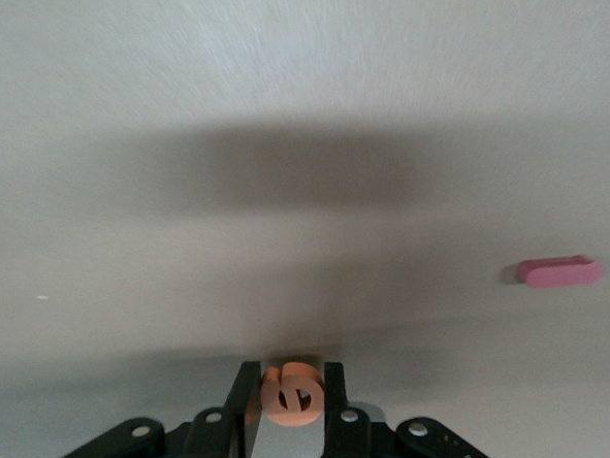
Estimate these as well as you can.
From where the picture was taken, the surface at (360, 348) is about 6.3in away.
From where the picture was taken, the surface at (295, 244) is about 5.8in away.
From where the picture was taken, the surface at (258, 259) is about 5.9in away.
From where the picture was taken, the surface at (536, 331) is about 6.3in away.
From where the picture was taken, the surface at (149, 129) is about 5.3in away.
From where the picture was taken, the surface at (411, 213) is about 5.7in away.
